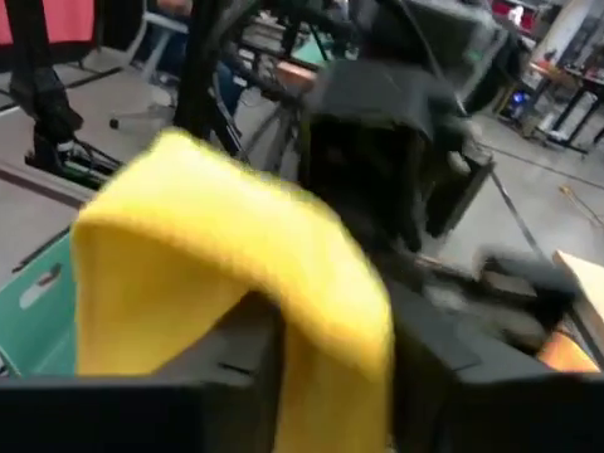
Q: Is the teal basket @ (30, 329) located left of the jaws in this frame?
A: yes
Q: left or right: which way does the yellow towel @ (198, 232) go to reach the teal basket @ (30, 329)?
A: left
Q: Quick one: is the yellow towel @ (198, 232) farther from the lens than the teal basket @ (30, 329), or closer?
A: closer
